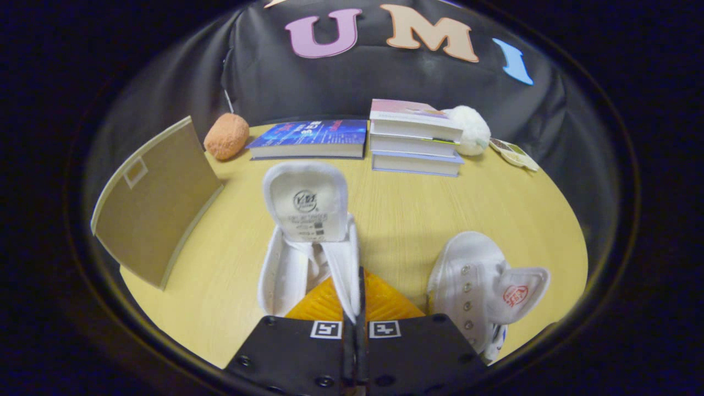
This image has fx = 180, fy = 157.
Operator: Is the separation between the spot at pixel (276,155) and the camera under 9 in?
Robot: No
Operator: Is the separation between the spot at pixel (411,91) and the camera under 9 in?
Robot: No
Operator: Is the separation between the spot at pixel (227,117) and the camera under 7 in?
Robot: No
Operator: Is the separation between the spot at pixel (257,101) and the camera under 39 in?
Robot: Yes
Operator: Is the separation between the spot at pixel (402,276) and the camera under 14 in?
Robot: Yes
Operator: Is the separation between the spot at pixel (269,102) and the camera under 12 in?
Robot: No
